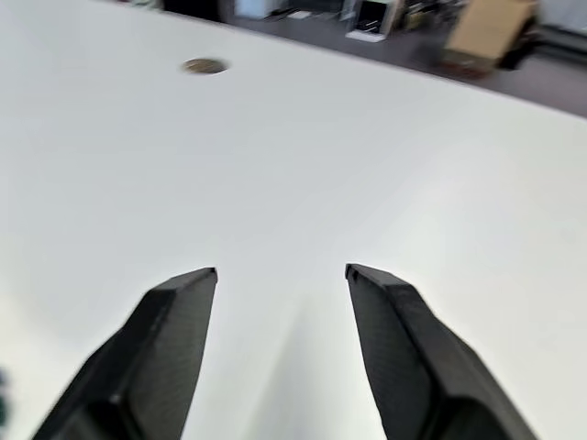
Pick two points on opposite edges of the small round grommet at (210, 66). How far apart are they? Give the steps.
True span ~ 5.4 cm
Endpoints: (182, 66), (227, 66)
Apparent span = 227 - 182 = 45 px
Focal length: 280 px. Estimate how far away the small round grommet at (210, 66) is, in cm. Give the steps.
Depth = focal length * true span / apparent span = 280 * 5.4 / 45 = 33.6 cm
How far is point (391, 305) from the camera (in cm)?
6.8
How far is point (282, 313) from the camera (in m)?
0.14
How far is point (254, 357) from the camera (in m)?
0.13
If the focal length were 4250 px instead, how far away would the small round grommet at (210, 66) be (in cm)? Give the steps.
Depth = focal length * true span / apparent span = 4250 * 5.4 / 45 = 510.0 cm
